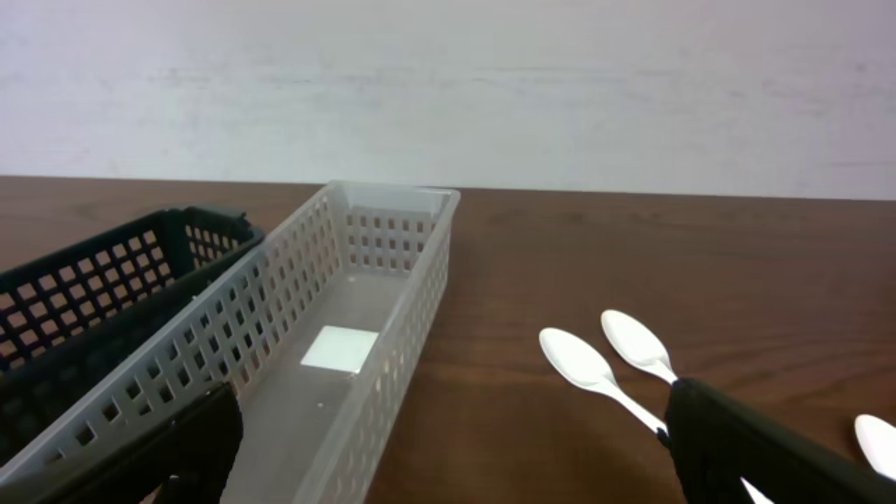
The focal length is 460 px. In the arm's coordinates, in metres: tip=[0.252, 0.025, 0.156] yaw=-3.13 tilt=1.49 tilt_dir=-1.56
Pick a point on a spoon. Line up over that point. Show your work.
Spoon: at (872, 436)
Going straight down, the gripper lands: below the image
Error right in the image ≈ 0.253 m
Error up in the image ≈ 0.118 m
Image right, in the arm's axes = (cos(yaw), sin(yaw)) = (cos(-3.13), sin(-3.13)) = (-1.000, -0.012)
Image up, in the arm's axes = (-sin(yaw), cos(yaw)) = (0.012, -1.000)
Move = error right × image right + error up × image up = 0.253 × (-1.000, -0.012) + 0.118 × (0.012, -1.000) = (-0.252, -0.121) m
New position = tip + move = (0.252, 0.025) + (-0.252, -0.121) = (0.000, -0.096) m
Length of the move = √((-0.252)² + (-0.121)²) = 0.280 m
Lined up to begin with (within 0.02 m)? 0.280 ≥ 0.02, so no
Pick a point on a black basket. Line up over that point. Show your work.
Black basket: at (91, 298)
Going straight down, the gripper lands: below the image
Error right in the image ≈ -0.277 m
Error up in the image ≈ 0.218 m
Image right, in the arm's axes = (cos(yaw), sin(yaw)) = (cos(-3.13), sin(-3.13)) = (-1.000, -0.012)
Image up, in the arm's axes = (-sin(yaw), cos(yaw)) = (0.012, -1.000)
Move = error right × image right + error up × image up = -0.277 × (-1.000, -0.012) + 0.218 × (0.012, -1.000) = (0.280, -0.215) m
New position = tip + move = (0.252, 0.025) + (0.280, -0.215) = (0.532, -0.190) m
Length of the move = √(0.280² + (-0.215)²) = 0.353 m
Lined up to begin with (within 0.02 m)? 0.353 ≥ 0.02, so no
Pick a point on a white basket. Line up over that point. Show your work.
White basket: at (346, 270)
Going straight down, the gripper lands: below the image
Error right in the image ≈ -0.099 m
Error up in the image ≈ 0.307 m
Image right, in the arm's axes = (cos(yaw), sin(yaw)) = (cos(-3.13), sin(-3.13)) = (-1.000, -0.012)
Image up, in the arm's axes = (-sin(yaw), cos(yaw)) = (0.012, -1.000)
Move = error right × image right + error up × image up = -0.099 × (-1.000, -0.012) + 0.307 × (0.012, -1.000) = (0.103, -0.306) m
New position = tip + move = (0.252, 0.025) + (0.103, -0.306) = (0.355, -0.281) m
Length of the move = √(0.103² + (-0.306)²) = 0.323 m
Lined up to begin with (within 0.02 m)? 0.323 ≥ 0.02, so no
